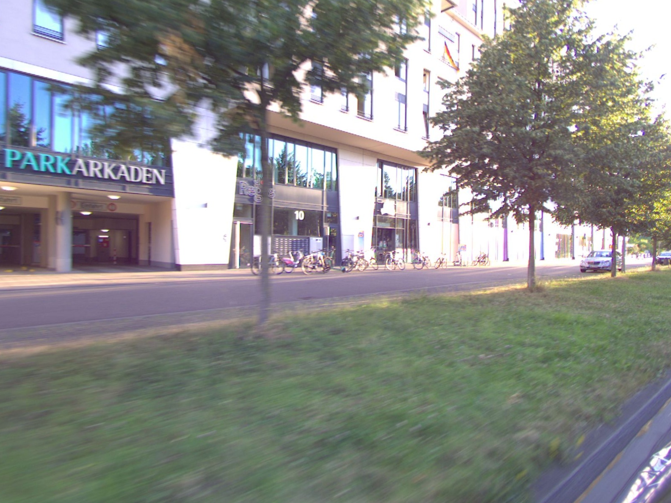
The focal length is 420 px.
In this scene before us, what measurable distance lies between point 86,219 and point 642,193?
32091mm

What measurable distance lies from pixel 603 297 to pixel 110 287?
46.1ft

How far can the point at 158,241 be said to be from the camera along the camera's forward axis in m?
21.0

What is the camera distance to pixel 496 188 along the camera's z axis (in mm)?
11642

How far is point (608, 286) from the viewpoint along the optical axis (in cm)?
1483

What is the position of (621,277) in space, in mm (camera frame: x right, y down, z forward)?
(12651, 1121, 18827)

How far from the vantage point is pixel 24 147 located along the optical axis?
1459 cm

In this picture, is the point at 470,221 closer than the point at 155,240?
No

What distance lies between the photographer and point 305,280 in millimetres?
15842

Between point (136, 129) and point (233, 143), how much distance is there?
45.3 inches

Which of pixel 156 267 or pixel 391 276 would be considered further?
pixel 156 267

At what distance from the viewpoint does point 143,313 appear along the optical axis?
8.43m

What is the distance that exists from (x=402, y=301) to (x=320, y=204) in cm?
1565

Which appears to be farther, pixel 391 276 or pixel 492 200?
pixel 391 276

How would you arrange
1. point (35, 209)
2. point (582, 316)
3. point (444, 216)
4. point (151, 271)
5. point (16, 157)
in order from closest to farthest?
point (582, 316) → point (16, 157) → point (151, 271) → point (35, 209) → point (444, 216)

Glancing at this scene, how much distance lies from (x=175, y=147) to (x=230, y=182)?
46.7 feet

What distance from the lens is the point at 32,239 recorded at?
23.3 meters

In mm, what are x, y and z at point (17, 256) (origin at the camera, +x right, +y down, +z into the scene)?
(-19779, 281, 25786)

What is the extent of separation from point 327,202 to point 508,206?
39.8 feet

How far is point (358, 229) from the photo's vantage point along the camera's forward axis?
26423 millimetres

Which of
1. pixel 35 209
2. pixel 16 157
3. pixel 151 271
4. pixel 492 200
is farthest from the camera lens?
pixel 35 209

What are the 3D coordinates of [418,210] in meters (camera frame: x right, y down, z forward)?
(6.15, -2.91, 31.28)

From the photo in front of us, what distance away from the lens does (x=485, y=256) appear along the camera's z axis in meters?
31.9
